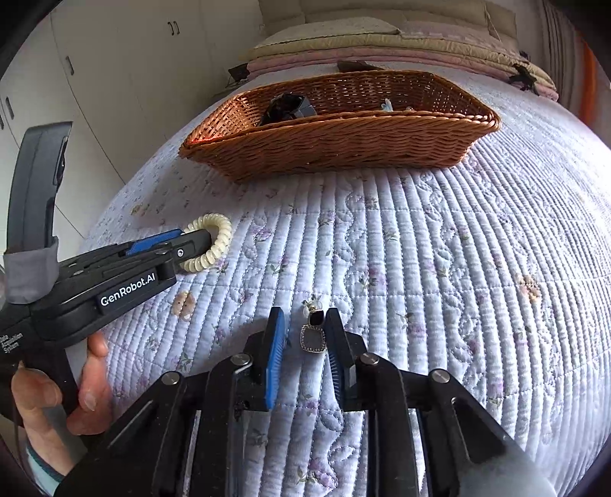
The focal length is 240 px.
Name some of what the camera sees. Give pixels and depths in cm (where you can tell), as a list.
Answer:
- wicker basket (343,118): 14.1 cm
- small earring (313,336): 11.9 cm
- cream spiral hair tie (221,229)

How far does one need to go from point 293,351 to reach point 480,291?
113 mm

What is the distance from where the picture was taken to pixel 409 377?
7.0cm

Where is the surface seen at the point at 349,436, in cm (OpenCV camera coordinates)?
(2.1, 8.4, 8.4)

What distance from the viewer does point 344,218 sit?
0.542 ft

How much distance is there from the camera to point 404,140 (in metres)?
0.15

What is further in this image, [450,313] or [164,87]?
[164,87]

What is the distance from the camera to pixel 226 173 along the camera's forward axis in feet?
0.68

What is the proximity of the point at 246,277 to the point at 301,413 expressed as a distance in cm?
9.1

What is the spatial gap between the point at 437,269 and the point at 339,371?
90 millimetres

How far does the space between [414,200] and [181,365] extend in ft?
0.65

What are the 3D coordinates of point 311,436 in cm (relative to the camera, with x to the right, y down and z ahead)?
(0.3, 8.5, 8.7)

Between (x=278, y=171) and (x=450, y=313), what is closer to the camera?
(x=450, y=313)

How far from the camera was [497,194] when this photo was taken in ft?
0.50

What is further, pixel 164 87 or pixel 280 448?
pixel 164 87

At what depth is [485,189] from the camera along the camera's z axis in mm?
158

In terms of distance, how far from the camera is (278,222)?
177 millimetres

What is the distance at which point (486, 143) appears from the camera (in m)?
0.20
